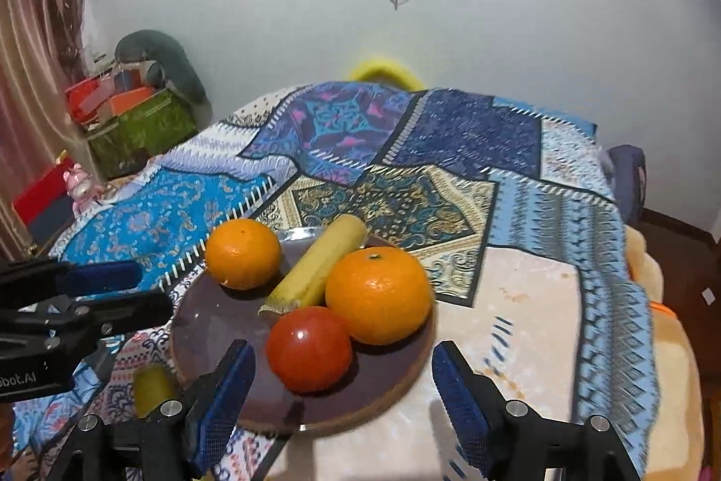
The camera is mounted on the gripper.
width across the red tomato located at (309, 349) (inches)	1.9
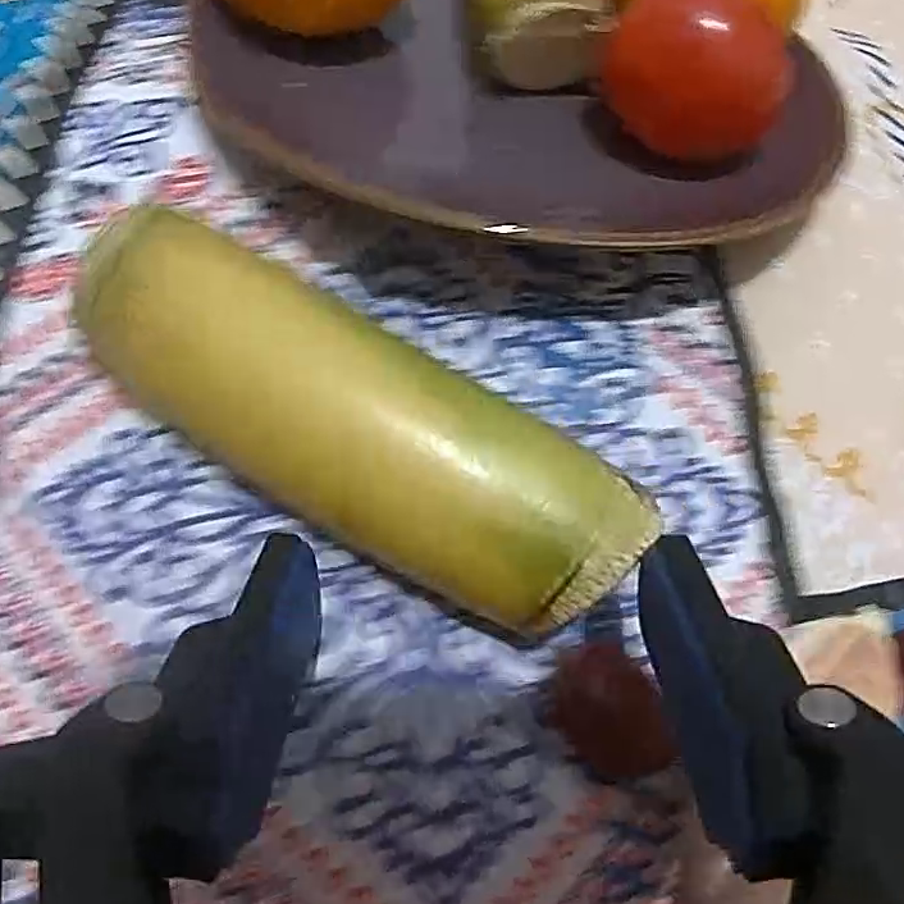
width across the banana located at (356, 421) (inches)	1.4
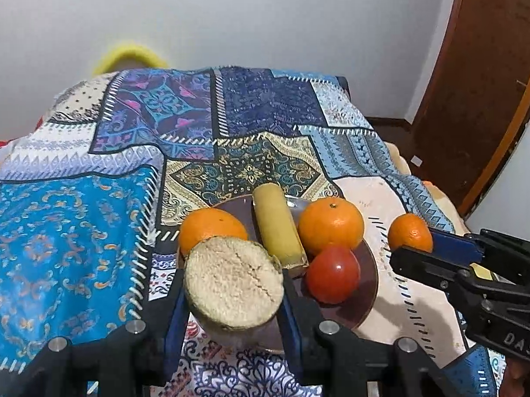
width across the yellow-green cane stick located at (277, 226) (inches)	1.4
